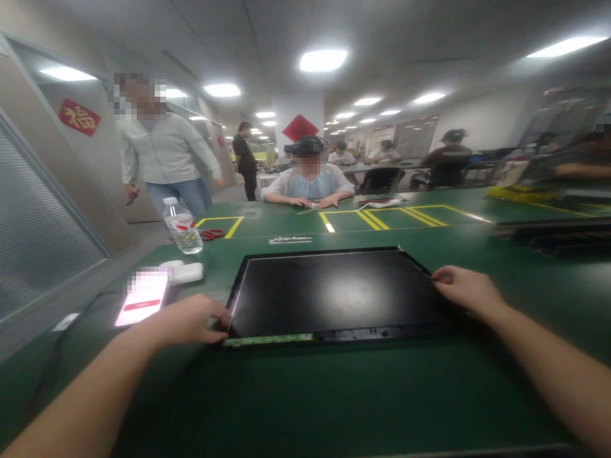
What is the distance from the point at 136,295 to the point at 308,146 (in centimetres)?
111.9

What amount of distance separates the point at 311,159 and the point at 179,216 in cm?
83.3

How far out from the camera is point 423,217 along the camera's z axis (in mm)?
861

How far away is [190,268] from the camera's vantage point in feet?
1.60

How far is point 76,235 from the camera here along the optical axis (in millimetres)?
1489

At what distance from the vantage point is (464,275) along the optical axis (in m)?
0.37

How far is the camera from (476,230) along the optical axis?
29.79 inches

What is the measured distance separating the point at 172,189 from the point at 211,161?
45.5cm

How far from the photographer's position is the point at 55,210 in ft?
4.54

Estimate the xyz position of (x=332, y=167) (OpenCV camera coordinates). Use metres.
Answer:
(0.166, -0.512, 1.266)

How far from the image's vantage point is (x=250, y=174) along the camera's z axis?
3016mm

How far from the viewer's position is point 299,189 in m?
1.26

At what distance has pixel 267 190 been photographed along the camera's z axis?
4.162 ft

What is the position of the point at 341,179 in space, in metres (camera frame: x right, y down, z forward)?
(0.230, -0.424, 1.306)

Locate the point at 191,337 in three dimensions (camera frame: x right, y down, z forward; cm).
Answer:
(-15.6, 19.6, 26.5)
